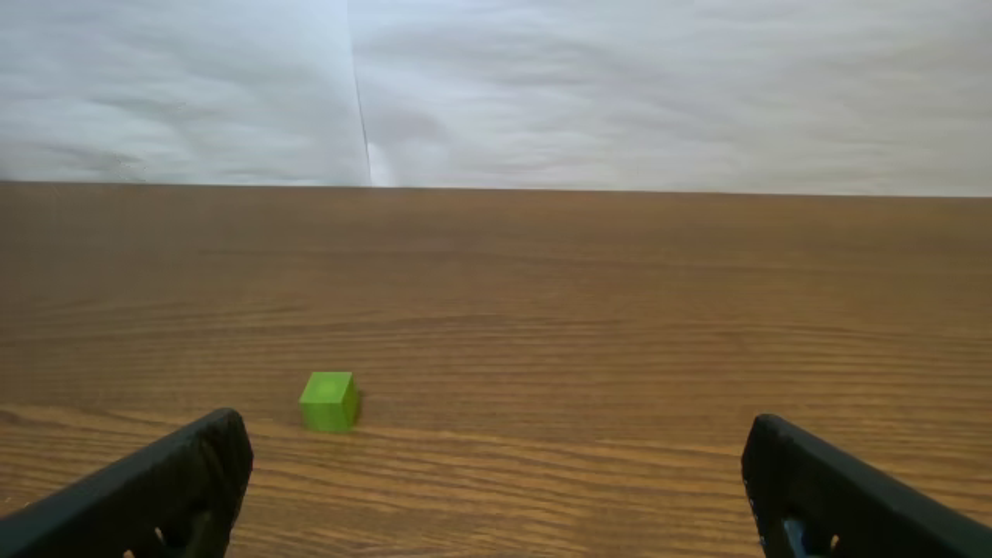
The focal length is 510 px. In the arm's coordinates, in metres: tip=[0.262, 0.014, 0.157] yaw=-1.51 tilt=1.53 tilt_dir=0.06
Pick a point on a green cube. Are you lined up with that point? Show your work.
Green cube: pixel (329, 400)
Spot straight below the gripper: below the image
Offset right in the image ~ -0.105 m
Offset up in the image ~ 0.155 m
Image right, in the arm's axes = (cos(yaw), sin(yaw)) = (cos(-1.51), sin(-1.51)) = (0.061, -0.998)
Image up, in the arm's axes = (-sin(yaw), cos(yaw)) = (0.998, 0.061)
Move = offset right * image right + offset up * image up = -0.105 * (0.061, -0.998) + 0.155 * (0.998, 0.061) = (0.148, 0.114) m
New position = tip + move = (0.262, 0.014) + (0.148, 0.114) = (0.410, 0.128) m
Length of the move = sqrt(0.148**2 + 0.114**2) = 0.187 m
Lined up (within 0.02 m)? 0.187 >= 0.02, so no
